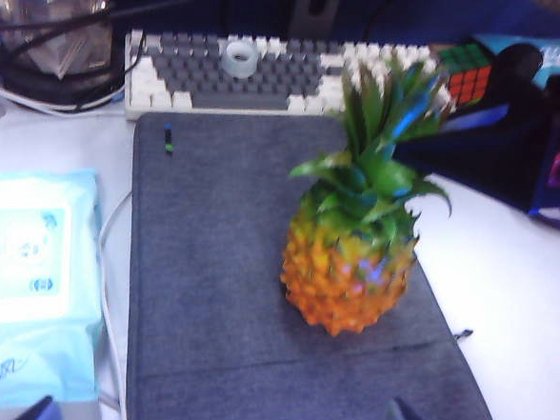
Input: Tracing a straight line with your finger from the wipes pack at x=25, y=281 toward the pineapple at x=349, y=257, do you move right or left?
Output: right
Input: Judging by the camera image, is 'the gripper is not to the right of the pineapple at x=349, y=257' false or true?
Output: true
